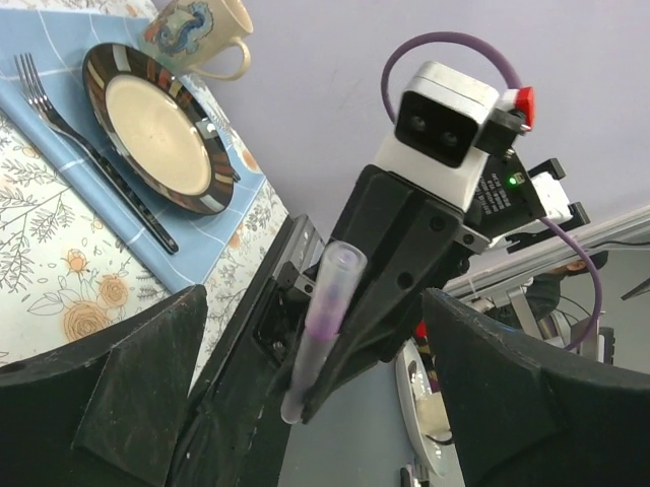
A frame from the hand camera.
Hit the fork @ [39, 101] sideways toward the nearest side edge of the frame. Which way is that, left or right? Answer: Left
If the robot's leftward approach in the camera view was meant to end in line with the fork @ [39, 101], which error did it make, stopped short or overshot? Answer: Stopped short
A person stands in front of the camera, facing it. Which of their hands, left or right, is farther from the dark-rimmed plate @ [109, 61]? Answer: Left
